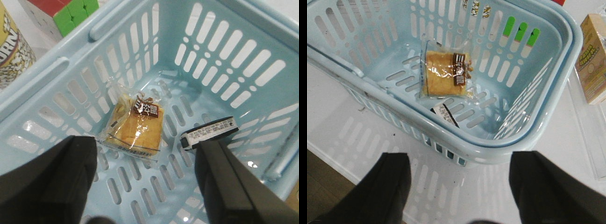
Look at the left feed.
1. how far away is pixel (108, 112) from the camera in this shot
0.361 m.
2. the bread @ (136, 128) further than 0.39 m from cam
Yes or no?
No.
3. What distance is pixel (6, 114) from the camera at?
0.199 m.
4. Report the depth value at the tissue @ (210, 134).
0.317 m.
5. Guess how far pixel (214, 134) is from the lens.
0.317 m.
